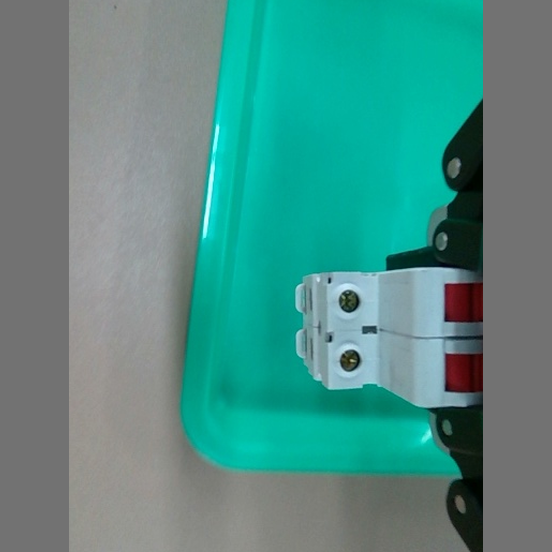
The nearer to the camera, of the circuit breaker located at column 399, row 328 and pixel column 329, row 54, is the circuit breaker located at column 399, row 328.
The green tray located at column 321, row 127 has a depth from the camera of 263 millimetres.
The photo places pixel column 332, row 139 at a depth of 265 millimetres.
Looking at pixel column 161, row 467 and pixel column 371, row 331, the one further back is pixel column 161, row 467.
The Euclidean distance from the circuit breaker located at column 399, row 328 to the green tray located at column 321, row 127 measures 180 millimetres.
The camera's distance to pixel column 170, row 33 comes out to 241 millimetres.
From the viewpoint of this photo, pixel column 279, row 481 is 255 millimetres away.
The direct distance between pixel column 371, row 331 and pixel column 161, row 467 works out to 173 millimetres.
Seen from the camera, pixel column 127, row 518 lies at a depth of 231 millimetres.
